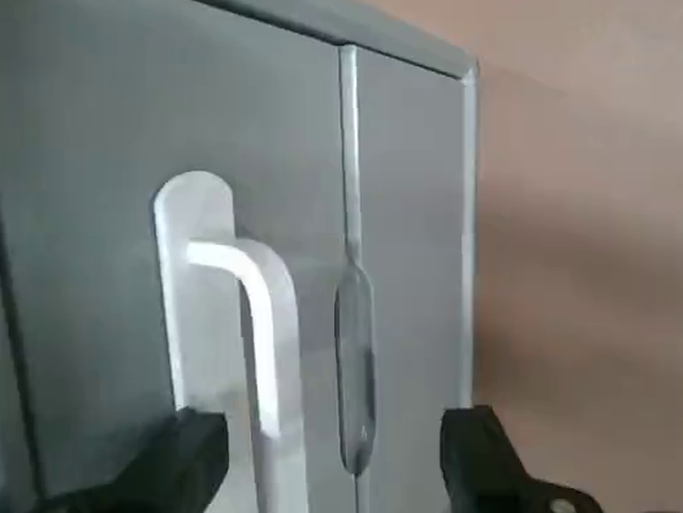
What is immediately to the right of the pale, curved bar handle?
A long recess in the grey front

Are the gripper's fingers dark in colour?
Yes, they are dark.

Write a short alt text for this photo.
A robot gripper's dark fingers reach toward a grey cabinet front with a pale handle, beside a tan surface.

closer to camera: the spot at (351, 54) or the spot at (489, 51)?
the spot at (351, 54)

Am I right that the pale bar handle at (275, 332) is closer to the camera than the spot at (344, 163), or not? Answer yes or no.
yes

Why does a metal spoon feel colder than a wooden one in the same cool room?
Metal conducts heat away from your hand faster than wood does.

